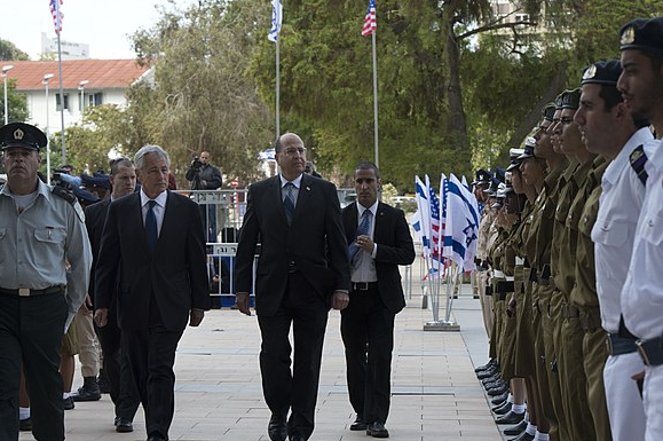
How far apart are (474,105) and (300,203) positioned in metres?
32.9

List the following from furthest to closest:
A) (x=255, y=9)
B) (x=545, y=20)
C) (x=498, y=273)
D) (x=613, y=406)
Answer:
(x=255, y=9), (x=545, y=20), (x=498, y=273), (x=613, y=406)

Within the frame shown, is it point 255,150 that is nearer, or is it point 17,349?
point 17,349

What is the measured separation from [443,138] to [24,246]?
32.5m

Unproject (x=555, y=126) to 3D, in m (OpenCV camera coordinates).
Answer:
(1.17, -0.49, 7.05)

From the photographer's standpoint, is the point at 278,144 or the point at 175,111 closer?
the point at 278,144

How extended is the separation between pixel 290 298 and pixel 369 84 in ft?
99.8

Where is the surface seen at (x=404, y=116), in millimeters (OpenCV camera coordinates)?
(2234, -3175, 41268)

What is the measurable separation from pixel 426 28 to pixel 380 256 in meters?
28.2

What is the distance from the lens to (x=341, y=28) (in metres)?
40.3

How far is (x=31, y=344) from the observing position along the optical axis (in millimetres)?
7606

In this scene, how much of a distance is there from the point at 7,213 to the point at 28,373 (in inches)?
36.4

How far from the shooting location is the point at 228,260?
78.0ft

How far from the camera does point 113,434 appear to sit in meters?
10.3

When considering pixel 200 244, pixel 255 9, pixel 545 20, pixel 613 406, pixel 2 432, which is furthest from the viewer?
pixel 255 9

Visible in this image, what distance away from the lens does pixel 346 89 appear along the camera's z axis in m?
39.7

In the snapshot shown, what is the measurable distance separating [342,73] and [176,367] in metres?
25.1

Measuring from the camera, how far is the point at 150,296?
9.52 meters

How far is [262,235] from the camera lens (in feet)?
31.7

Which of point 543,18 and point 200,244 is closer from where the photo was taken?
point 200,244

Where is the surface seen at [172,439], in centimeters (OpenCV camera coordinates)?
(-118, 162, 997)

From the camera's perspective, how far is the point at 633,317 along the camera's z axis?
165 inches

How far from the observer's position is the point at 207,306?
9.68 metres
